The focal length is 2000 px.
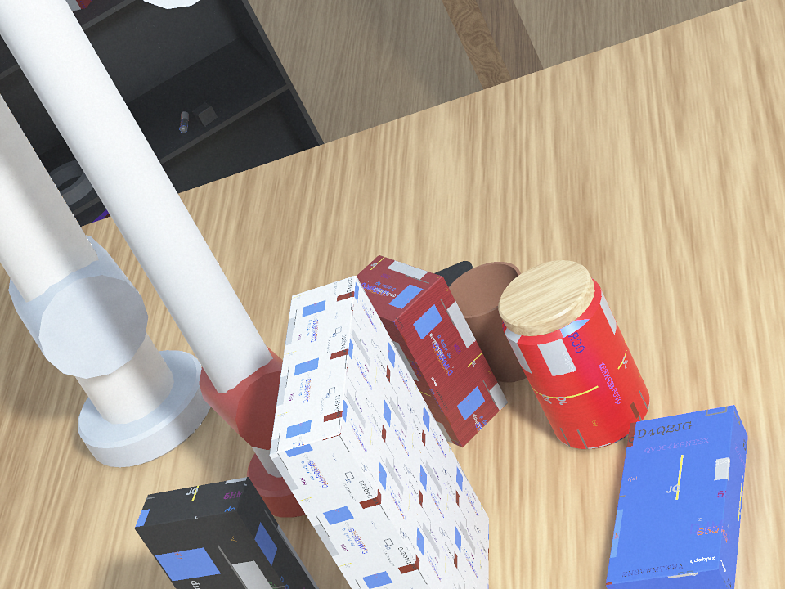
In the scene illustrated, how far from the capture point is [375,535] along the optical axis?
1.467m

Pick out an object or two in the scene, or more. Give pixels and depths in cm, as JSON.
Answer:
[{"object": "box", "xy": [371, 452], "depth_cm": 146.2}]

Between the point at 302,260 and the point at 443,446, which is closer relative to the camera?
the point at 443,446

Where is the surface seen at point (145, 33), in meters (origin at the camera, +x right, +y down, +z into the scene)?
(-0.445, -0.470, 3.606)

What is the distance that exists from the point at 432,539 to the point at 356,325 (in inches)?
6.91

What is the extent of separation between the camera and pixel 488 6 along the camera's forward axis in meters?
3.202

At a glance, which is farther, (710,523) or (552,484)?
(552,484)

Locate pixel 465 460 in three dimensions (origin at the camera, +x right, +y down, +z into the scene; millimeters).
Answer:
(65, 148, 1783)

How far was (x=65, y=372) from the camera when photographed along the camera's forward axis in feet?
6.262

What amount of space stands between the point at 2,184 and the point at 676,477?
2.209 ft

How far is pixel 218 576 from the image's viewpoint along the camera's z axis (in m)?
1.642

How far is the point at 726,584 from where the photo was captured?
1.513 meters

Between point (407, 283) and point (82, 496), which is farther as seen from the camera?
point (82, 496)

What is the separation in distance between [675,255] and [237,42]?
6.247 feet

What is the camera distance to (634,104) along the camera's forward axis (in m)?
2.121

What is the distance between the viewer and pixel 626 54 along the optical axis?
7.236ft

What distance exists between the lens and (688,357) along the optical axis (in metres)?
1.764

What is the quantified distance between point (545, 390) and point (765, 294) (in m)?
0.242
